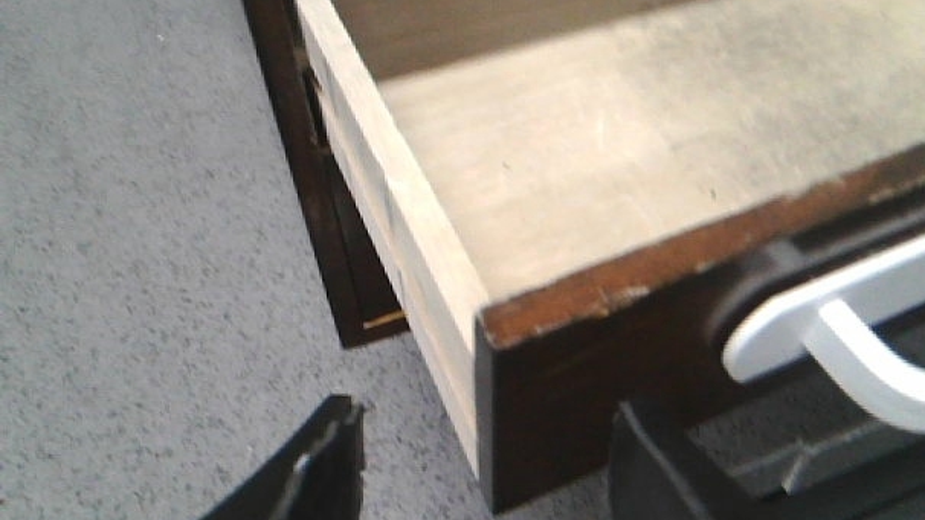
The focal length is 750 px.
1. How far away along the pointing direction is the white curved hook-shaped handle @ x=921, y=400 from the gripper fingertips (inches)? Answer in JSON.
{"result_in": 1.3}
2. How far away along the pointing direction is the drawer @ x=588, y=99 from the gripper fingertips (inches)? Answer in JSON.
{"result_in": 7.3}
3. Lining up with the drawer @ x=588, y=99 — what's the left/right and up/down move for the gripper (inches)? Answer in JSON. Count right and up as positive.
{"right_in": 1.6, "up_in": 0.8}
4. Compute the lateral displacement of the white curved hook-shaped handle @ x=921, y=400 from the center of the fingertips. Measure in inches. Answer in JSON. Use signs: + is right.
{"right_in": 3.5}
